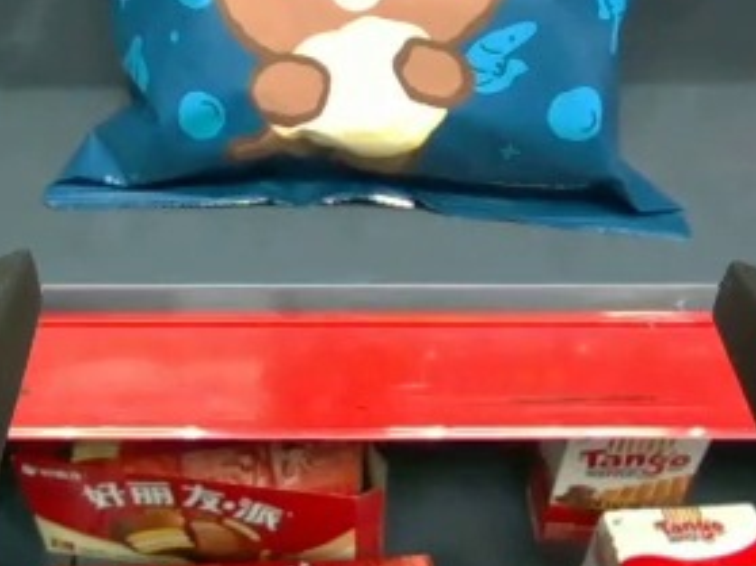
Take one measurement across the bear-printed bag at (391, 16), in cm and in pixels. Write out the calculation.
True size ≈ 16.0 cm
Opposite edges: (113, 3), (619, 28)
Size in the image = sqrt((619 - 113)^2 + (28 - 3)^2) = 507 px
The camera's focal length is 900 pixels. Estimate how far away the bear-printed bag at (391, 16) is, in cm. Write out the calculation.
Distance = focal length * true size / size in the image = 900 * 16.0 / 507 = 28.4 cm
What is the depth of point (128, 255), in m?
0.290
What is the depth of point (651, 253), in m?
0.288
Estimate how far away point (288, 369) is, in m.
0.276
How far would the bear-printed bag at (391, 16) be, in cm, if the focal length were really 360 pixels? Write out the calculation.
Distance = focal length * true size / size in the image = 360 * 16.0 / 507 = 11.4 cm
